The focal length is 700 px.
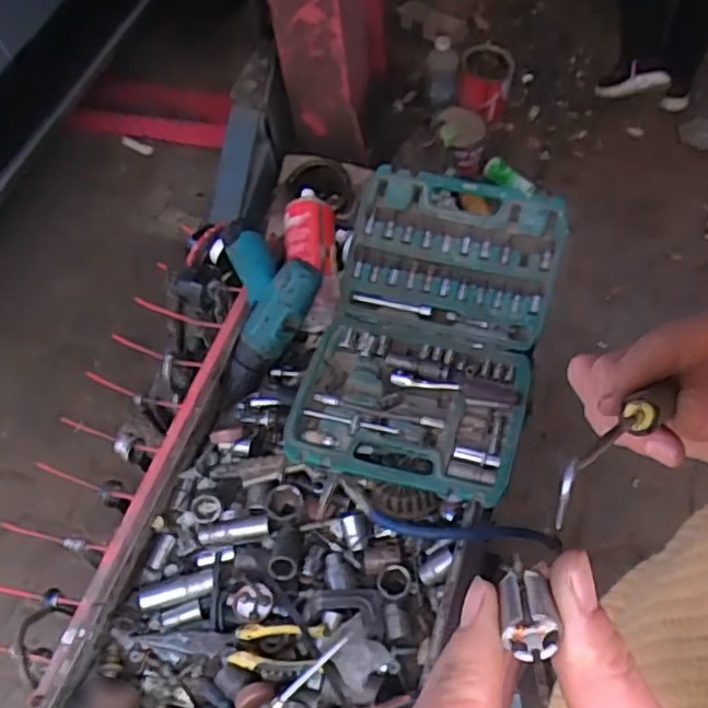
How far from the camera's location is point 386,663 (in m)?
0.676

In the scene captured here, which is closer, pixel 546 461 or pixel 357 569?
pixel 357 569

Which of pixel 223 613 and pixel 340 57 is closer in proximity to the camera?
pixel 223 613

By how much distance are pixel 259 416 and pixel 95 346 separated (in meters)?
0.956

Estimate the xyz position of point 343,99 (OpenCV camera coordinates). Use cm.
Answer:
(-1.6, -56.9, 163.2)

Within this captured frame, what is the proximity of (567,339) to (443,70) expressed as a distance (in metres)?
0.732

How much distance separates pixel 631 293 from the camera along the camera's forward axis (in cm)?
167.9

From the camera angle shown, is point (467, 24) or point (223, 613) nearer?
point (223, 613)

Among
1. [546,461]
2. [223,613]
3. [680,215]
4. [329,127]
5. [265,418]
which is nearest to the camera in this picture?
[223,613]

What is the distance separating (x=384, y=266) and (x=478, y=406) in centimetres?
20.2

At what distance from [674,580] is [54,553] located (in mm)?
1392

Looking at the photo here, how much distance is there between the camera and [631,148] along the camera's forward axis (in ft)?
6.414

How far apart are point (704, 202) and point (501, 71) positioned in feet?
2.287

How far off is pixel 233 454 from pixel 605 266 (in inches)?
47.85

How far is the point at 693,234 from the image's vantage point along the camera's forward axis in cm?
187.1

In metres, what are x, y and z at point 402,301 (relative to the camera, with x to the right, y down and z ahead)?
(0.059, -0.060, 0.826)

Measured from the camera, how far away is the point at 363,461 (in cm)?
72.7

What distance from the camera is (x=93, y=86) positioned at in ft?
5.751

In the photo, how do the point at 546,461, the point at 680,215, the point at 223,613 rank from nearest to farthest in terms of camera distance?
the point at 223,613 < the point at 546,461 < the point at 680,215

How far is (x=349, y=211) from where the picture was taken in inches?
59.19

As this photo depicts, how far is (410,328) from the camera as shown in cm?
81.4

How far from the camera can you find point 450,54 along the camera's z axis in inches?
68.22

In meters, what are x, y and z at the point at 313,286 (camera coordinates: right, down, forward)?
(-0.041, -0.072, 0.784)
